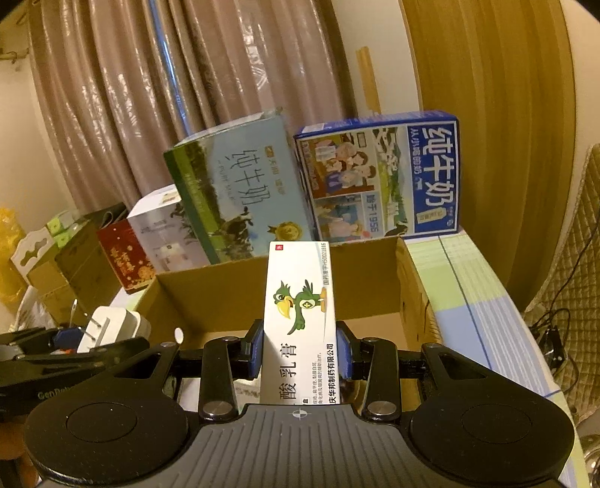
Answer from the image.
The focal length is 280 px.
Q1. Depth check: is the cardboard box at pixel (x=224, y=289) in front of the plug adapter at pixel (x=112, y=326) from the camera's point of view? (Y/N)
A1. N

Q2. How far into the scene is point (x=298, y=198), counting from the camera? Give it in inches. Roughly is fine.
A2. 18 in

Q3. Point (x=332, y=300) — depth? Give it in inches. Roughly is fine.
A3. 6 in

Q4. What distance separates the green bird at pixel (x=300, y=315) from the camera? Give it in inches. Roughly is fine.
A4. 5 in

